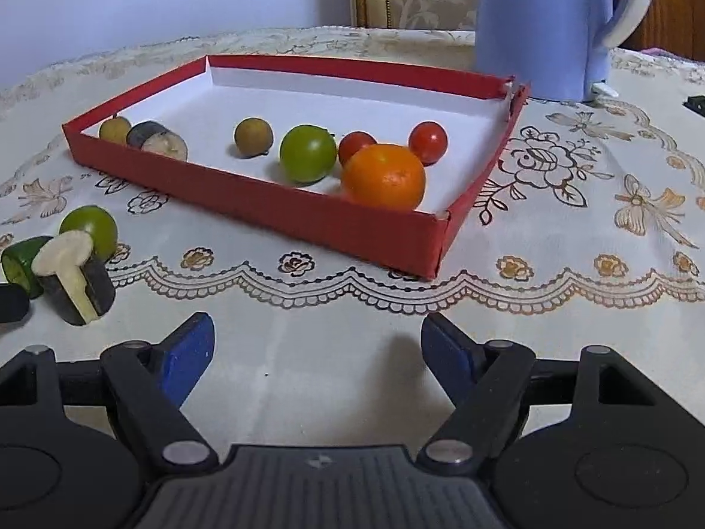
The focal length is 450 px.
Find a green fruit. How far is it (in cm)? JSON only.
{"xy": [308, 150], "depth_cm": 25.7}
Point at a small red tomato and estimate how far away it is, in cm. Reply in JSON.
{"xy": [428, 139], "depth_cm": 26.5}
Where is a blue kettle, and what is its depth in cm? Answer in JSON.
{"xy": [548, 23], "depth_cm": 33.4}
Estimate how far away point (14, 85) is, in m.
0.660
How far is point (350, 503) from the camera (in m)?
0.047
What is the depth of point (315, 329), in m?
0.180
